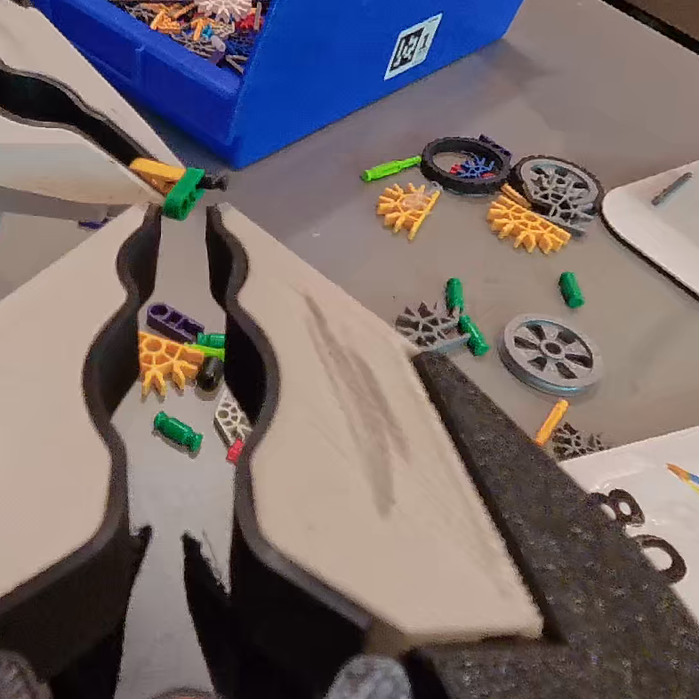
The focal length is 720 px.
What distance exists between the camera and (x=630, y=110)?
47.7 centimetres

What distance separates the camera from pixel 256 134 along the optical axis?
13.25 inches

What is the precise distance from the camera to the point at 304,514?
2.99 inches

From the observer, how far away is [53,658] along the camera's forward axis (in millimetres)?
69

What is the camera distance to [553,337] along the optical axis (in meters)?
0.319

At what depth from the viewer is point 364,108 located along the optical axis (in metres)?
0.417

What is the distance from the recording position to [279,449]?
8.2cm

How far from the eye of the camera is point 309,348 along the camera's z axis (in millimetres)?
98

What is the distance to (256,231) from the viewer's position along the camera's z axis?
0.120 metres
